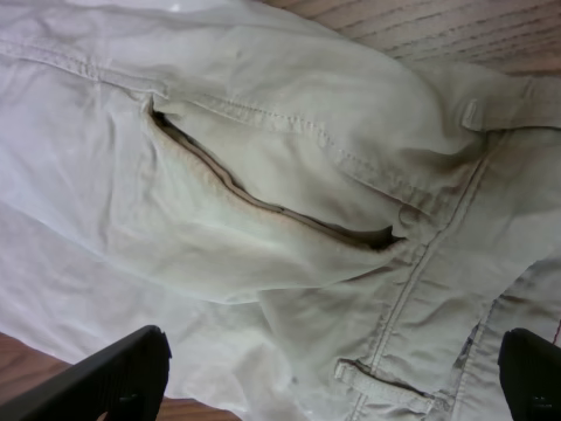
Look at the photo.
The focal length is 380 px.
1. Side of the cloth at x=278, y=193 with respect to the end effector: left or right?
Left.
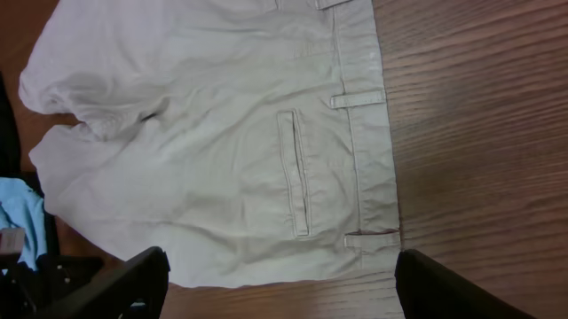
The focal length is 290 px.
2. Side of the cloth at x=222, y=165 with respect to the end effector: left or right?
Left.
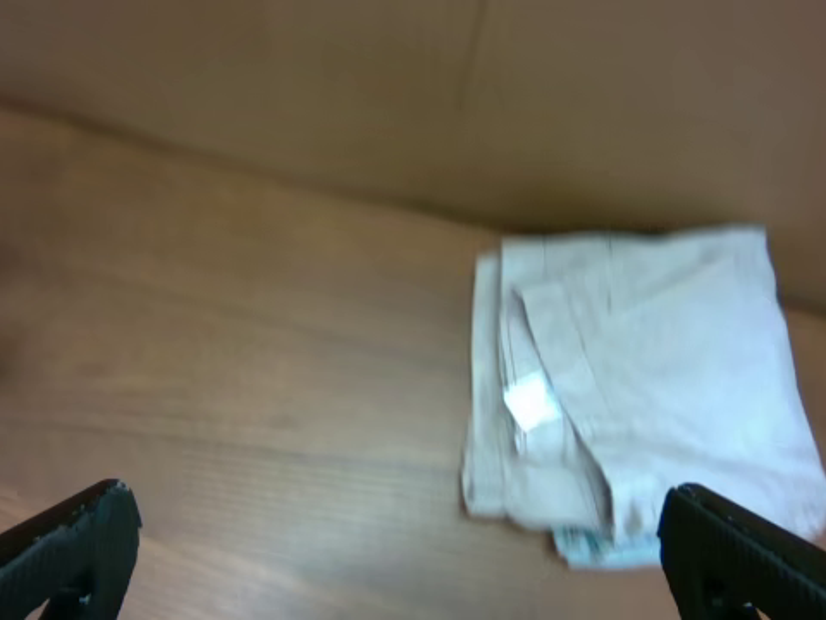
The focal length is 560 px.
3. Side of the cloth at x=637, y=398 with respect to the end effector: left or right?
Right.
